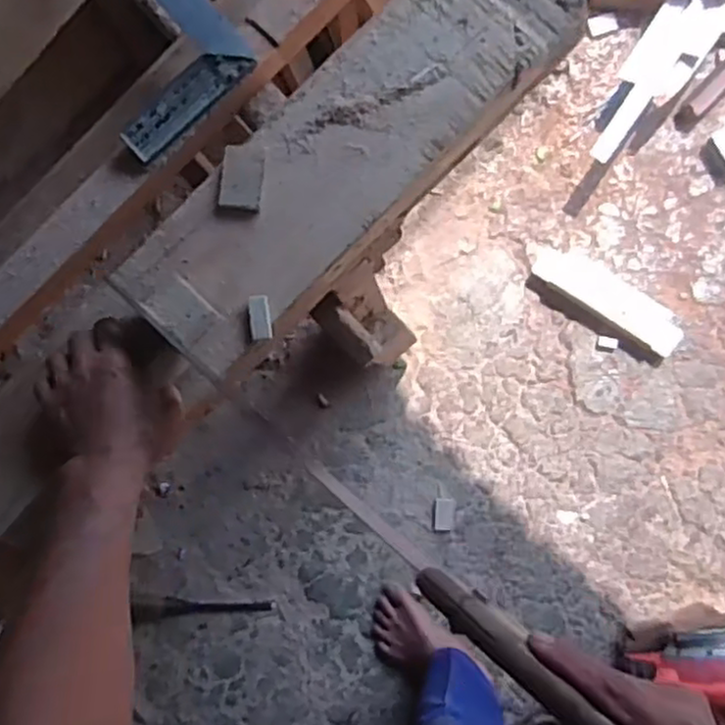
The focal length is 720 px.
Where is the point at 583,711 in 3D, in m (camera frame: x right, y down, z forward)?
(0.114, 0.180, 0.364)

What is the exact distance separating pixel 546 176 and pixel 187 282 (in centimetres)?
90.5

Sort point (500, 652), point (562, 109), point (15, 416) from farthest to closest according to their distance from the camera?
point (562, 109) → point (15, 416) → point (500, 652)

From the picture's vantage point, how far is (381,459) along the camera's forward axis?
1294 mm

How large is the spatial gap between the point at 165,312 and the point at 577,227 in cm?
92.6

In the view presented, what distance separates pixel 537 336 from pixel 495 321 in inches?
3.13

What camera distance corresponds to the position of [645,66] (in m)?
1.31

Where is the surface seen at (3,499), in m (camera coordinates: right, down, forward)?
(-0.295, 0.113, 0.590)

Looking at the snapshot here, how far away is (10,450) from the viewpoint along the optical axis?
2.002 ft

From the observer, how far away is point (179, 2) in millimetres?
731

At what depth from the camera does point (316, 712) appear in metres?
1.23

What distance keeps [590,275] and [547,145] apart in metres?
0.26

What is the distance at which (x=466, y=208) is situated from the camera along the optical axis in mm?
1331

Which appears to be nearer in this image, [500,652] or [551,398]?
[500,652]

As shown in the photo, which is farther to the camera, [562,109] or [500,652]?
[562,109]

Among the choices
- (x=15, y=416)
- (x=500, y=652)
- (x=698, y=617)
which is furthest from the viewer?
(x=698, y=617)

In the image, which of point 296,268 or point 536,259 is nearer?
point 296,268

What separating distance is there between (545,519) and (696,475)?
27.2 cm

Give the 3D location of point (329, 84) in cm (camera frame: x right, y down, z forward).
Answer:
(-2.9, -24.6, 65.6)

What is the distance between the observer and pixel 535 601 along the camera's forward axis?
1.24 metres

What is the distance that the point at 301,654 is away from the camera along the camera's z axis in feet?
4.12

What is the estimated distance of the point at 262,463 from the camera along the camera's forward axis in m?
1.30

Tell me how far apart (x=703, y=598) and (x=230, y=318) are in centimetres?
100.6
